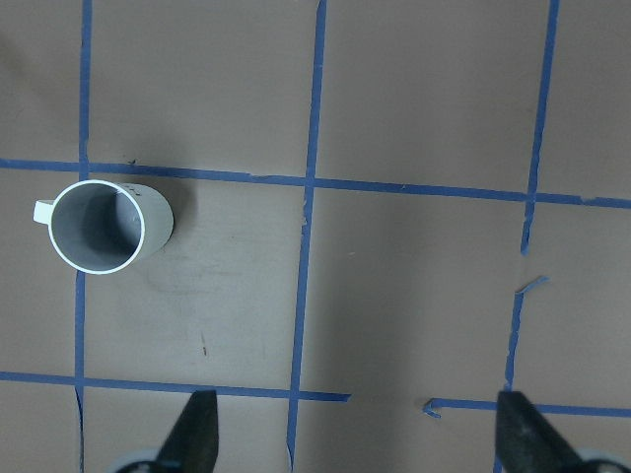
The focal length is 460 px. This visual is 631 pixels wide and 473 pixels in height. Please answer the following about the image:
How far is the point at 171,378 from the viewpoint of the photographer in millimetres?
504

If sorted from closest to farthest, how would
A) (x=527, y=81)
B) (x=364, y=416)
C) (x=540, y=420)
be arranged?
(x=540, y=420)
(x=527, y=81)
(x=364, y=416)

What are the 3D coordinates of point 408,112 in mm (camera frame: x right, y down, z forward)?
(95, -131, 478)

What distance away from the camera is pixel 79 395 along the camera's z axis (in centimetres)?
50.4

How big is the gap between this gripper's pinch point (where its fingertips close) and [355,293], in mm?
338

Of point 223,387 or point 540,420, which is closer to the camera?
point 540,420

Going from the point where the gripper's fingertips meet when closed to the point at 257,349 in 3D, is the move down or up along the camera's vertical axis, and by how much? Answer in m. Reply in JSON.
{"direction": "down", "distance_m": 0.064}

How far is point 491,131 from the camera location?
1.578ft

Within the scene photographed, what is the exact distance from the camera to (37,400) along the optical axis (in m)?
0.504

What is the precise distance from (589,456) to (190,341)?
1.544 ft

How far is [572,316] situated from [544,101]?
23.5 cm

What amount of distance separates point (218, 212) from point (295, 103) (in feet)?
0.457

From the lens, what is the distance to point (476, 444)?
517mm

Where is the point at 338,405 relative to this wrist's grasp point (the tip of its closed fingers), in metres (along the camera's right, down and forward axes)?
(0.010, 0.129, 0.350)

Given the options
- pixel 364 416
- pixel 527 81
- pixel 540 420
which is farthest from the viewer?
pixel 364 416

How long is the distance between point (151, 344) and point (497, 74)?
46.7 centimetres

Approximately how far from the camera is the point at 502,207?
0.490m

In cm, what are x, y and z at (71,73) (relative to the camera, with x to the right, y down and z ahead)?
(-25.3, -16.9, 46.8)

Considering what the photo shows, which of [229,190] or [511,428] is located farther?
[229,190]

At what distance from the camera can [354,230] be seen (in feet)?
1.606

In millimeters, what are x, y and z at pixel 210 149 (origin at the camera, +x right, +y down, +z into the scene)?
(-113, -93, 479)

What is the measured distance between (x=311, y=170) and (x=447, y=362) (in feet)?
0.847

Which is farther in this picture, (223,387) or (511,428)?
(223,387)

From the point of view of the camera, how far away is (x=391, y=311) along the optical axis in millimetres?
500

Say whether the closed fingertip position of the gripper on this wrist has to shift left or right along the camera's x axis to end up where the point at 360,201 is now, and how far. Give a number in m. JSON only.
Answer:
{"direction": "right", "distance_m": 0.032}

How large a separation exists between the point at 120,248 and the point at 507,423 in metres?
0.440

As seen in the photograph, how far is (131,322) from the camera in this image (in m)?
0.497
